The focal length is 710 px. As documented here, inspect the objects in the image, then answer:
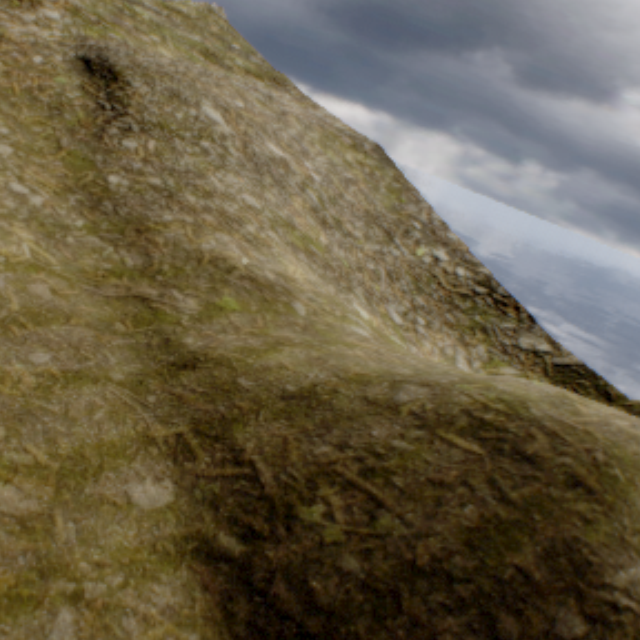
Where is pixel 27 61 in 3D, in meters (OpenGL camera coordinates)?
(-15.97, 14.27, -36.03)

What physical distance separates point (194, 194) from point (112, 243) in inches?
264

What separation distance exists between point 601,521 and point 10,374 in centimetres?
1437

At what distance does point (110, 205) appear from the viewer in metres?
28.4

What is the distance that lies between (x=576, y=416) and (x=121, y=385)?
472 inches

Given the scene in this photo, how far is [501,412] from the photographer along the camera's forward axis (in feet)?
64.0

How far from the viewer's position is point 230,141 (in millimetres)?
38875

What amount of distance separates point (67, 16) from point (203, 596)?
4163cm

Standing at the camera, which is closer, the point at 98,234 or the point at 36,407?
the point at 36,407

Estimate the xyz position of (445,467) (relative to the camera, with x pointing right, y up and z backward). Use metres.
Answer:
(2.71, -3.38, -17.65)

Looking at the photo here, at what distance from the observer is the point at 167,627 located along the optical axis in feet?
46.2

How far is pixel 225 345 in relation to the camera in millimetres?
22653

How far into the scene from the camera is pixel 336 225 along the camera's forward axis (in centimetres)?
4255

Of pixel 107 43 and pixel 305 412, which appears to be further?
pixel 107 43

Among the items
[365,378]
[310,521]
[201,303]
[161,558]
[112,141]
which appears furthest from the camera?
[112,141]

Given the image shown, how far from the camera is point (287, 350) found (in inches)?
895

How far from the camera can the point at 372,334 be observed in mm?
28535

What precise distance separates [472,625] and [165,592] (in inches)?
238

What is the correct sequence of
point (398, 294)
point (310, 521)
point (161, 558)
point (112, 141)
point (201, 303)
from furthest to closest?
point (398, 294) > point (112, 141) > point (201, 303) > point (310, 521) > point (161, 558)

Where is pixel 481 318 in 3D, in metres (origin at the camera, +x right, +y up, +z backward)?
(9.06, 0.23, -45.28)

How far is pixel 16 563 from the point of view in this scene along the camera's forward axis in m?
13.8

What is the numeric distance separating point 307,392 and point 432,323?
2333 centimetres

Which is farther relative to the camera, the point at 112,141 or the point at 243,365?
the point at 112,141
